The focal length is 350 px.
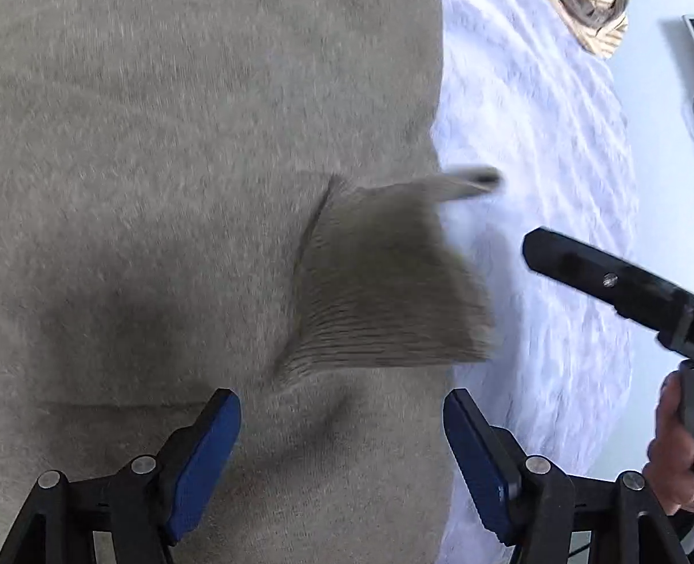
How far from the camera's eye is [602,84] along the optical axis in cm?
41.8

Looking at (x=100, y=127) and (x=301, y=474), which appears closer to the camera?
(x=100, y=127)

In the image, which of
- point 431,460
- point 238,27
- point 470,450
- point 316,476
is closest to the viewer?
point 470,450

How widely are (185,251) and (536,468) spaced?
0.515ft

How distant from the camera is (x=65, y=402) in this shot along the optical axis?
0.116 metres

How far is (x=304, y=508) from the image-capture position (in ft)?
0.590

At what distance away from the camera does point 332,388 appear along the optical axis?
191 mm

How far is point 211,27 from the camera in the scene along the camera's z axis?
142mm

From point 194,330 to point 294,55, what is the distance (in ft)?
0.518

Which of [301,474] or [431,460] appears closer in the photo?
[301,474]

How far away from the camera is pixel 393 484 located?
21.4 cm

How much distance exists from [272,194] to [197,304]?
6.6 cm

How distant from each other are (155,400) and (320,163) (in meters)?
0.147

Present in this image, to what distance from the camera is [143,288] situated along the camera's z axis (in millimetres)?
140

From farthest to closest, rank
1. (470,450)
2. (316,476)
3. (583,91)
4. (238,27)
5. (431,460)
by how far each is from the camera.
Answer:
(583,91)
(431,460)
(316,476)
(238,27)
(470,450)

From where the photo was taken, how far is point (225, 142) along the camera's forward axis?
15.7cm

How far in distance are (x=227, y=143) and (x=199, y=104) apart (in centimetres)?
2.6

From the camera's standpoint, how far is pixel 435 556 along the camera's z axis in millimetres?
238

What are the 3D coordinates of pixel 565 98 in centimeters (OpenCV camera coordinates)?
(28.7, -24.6, 35.6)

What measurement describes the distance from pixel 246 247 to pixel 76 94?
0.390 ft

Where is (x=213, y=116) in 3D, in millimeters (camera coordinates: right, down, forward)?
(-65, -82, 152)

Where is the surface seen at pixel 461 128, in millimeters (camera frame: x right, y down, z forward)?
(91, -123, 252)
